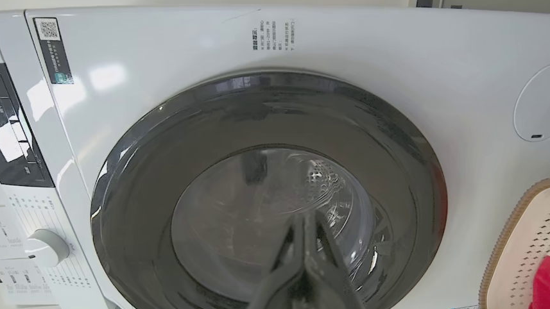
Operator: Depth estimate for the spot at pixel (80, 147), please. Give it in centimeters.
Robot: 39 centimeters or so.
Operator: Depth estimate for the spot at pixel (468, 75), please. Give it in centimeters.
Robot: 36 centimeters or so.
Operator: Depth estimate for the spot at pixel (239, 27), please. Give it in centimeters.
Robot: 35 centimeters or so.
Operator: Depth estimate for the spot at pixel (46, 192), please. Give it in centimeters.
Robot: 43 centimeters or so.
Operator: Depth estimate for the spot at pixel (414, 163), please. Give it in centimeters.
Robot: 37 centimeters or so.
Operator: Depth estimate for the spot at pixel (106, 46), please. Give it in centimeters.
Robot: 34 centimeters or so.
